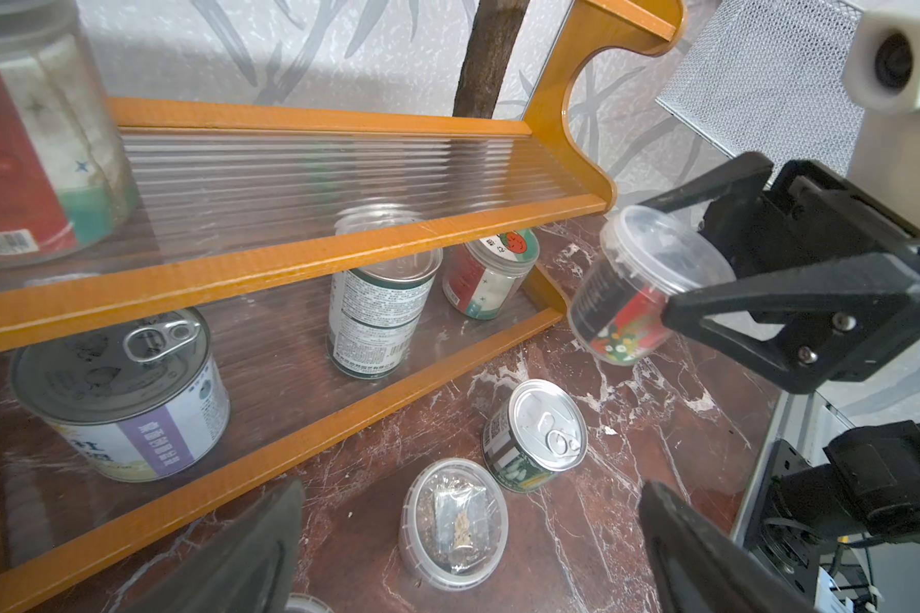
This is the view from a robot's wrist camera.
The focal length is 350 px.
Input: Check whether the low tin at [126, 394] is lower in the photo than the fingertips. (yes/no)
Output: No.
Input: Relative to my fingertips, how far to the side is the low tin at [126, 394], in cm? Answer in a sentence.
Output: The left/right displacement of the low tin at [126, 394] relative to the tool tip is 16.6 centimeters to the left.
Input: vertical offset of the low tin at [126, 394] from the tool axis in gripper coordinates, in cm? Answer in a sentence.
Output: The up/down move of the end effector in its own frame that lines it up with the low tin at [126, 394] is 2.4 centimeters down.
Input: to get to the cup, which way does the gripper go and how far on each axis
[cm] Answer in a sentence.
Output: Relative to the gripper's fingertips, the cup is positioned 8.2 centimeters to the right, 1.4 centimeters up and 9.2 centimeters forward.
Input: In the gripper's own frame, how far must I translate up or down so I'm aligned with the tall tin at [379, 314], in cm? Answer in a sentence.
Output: The gripper's vertical error to the tall tin at [379, 314], expressed in its own frame, is 2.8 centimeters down.
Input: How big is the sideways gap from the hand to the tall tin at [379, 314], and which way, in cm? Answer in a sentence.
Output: Seen from the wrist camera, the tall tin at [379, 314] is offset from the fingertips by 6.2 centimeters to the left.
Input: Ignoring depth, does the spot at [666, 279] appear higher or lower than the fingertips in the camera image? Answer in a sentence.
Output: The spot at [666, 279] is higher in the camera image.
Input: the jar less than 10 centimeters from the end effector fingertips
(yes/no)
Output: No.
